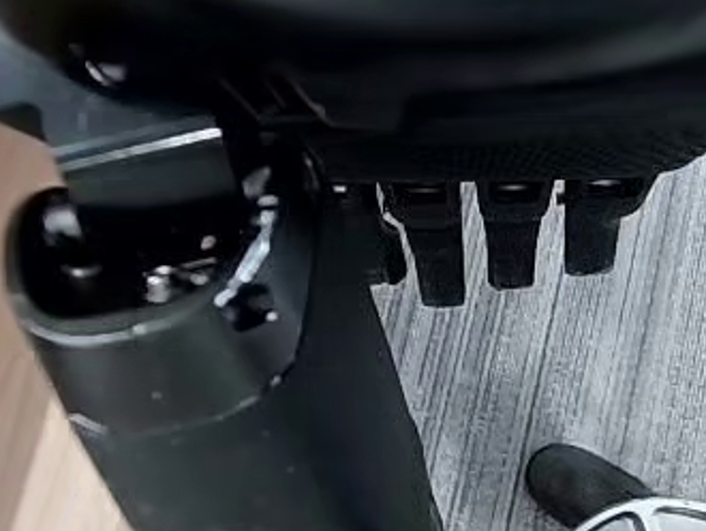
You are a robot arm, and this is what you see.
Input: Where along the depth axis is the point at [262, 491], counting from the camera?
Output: Approximately 6.9 cm.
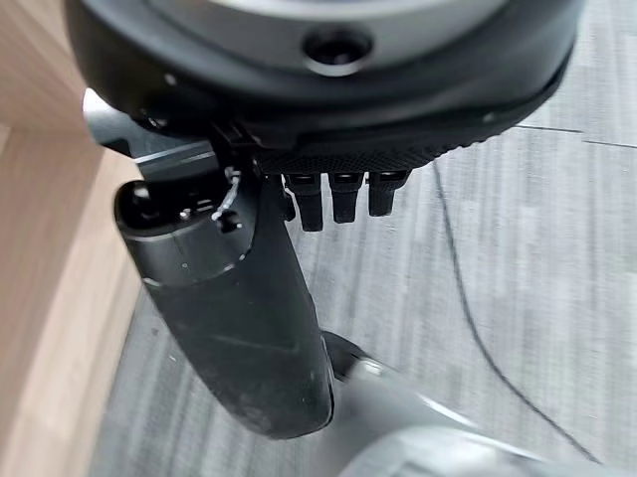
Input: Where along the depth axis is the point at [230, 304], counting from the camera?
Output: Approximately 6.6 cm.
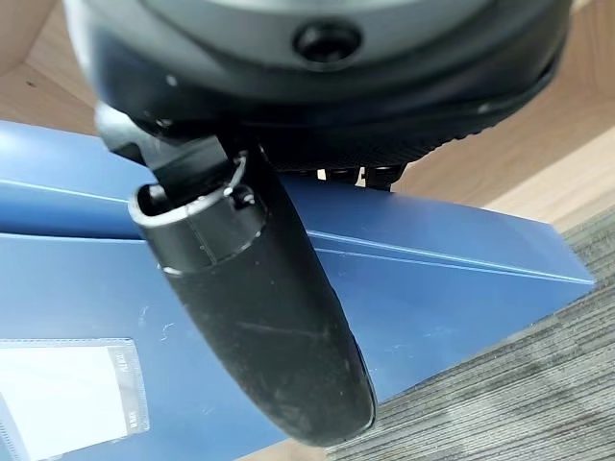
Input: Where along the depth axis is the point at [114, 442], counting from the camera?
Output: Approximately 15.3 cm.
